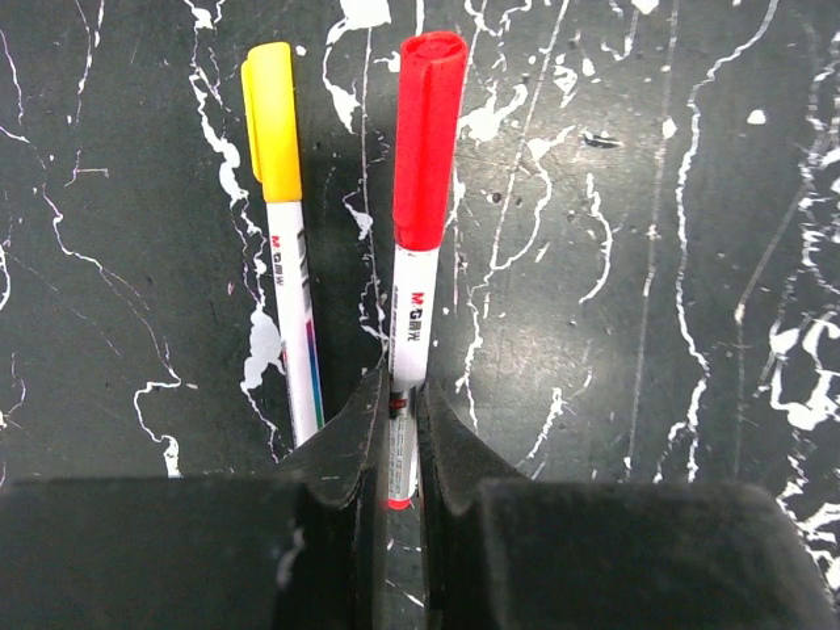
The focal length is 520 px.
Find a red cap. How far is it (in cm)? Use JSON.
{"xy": [433, 58], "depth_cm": 8.7}
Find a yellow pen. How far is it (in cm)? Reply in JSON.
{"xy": [267, 68], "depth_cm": 13.8}
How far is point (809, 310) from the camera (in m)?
0.169
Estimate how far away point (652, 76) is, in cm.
15.0
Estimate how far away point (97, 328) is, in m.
0.166
